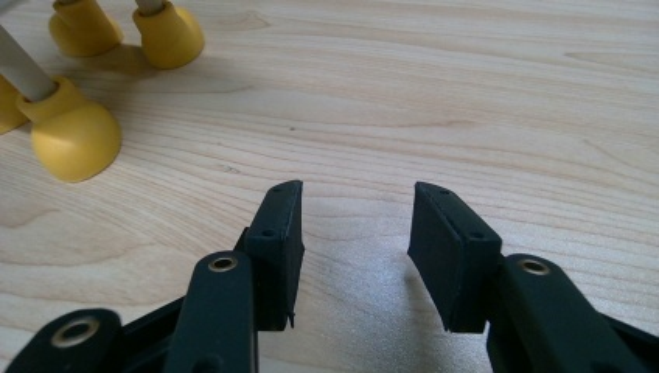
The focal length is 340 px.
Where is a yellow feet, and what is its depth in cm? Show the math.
Position in the image: (76, 131)
Edges: (51, 96), (96, 174)
Size in pixels = √((96 − 51)² + (174 − 96)²) = 90 px
Actual size ≈ 3.8 cm
Depth = focal length × actual size ÷ size in pixels = 340 × 3.8 ÷ 90 = 14.4 cm
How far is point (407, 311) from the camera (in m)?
0.107
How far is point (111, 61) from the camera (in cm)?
21.6
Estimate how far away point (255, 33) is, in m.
0.217
